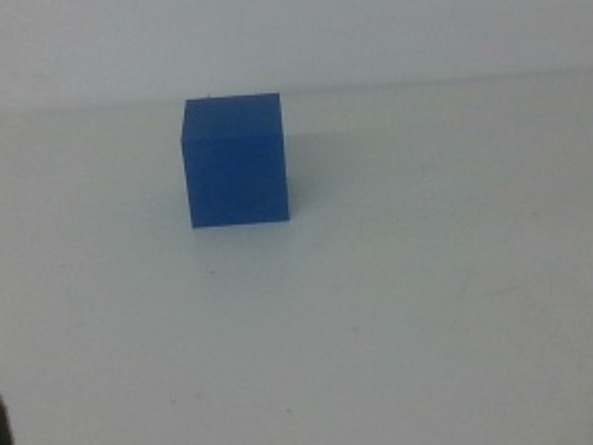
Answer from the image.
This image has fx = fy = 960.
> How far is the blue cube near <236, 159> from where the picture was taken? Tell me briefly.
Around 471 mm.
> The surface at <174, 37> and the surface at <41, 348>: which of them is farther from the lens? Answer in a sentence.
The surface at <174, 37> sits farther back.
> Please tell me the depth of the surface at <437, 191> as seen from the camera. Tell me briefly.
About 512 mm from the camera.
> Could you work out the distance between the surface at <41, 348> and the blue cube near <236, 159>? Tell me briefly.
Around 130 mm, point to point.
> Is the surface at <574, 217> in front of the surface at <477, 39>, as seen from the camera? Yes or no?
yes
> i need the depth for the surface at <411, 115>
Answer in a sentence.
The surface at <411, 115> sits about 599 mm away.
